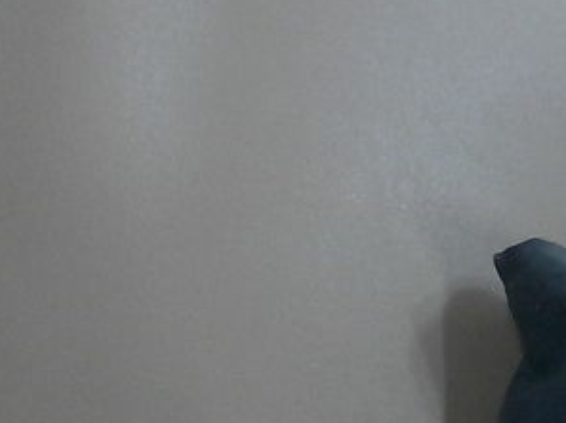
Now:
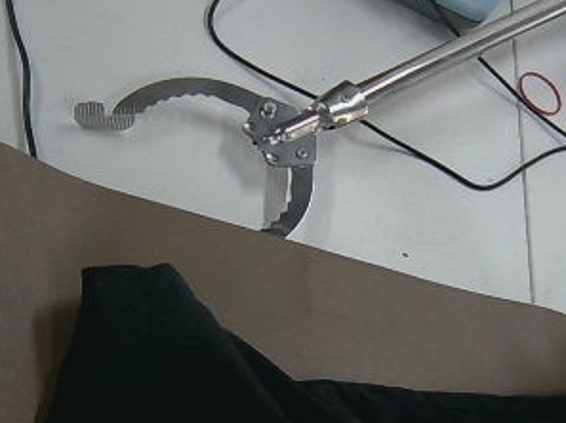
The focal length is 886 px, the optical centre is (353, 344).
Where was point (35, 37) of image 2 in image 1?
out of view
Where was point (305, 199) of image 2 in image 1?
out of view
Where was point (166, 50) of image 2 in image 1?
out of view
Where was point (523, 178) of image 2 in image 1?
out of view
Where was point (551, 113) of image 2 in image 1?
out of view
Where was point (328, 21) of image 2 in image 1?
out of view
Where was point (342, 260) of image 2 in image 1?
out of view
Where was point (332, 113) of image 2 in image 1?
out of view
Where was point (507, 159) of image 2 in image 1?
out of view
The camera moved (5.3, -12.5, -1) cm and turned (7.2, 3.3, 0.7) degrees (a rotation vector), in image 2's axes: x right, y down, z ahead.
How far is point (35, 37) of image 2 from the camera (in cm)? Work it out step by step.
In image 1: out of view, so can't triangulate
Depth by eye ≈ 53.0 cm
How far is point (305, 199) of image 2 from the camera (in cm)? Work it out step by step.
In image 1: out of view, so can't triangulate
Depth by eye ≈ 54.3 cm
